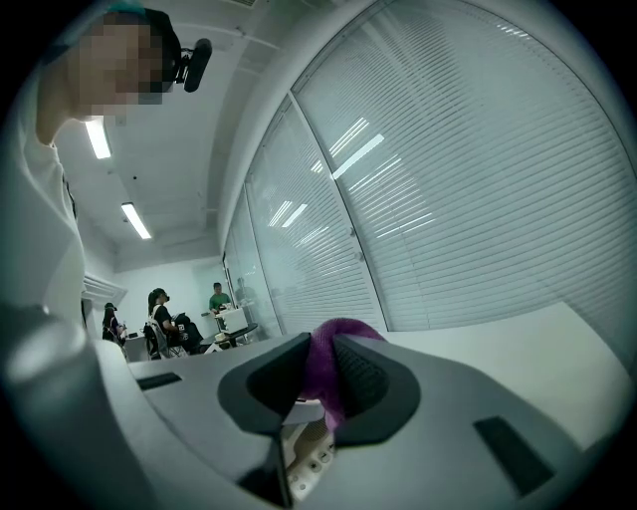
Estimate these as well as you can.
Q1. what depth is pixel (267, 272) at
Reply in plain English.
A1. Pixel (267, 272) appears at a camera distance of 1.395m.

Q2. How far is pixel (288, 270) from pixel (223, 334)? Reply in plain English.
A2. Taking depth into account, pixel (288, 270) and pixel (223, 334) are 1.318m apart.

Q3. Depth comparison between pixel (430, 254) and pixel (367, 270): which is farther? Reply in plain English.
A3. For pixel (430, 254) versus pixel (367, 270), the deeper object is pixel (367, 270).

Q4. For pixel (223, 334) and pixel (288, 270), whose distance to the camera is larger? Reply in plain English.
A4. As for pixel (223, 334) and pixel (288, 270), the farther away is pixel (223, 334).

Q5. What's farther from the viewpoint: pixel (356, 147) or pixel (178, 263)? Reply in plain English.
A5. Measured from the camera, the farther of pixel (356, 147) and pixel (178, 263) is pixel (178, 263).

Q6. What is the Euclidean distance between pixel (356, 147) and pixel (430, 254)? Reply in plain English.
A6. The Euclidean distance from pixel (356, 147) to pixel (430, 254) measures 0.505m.

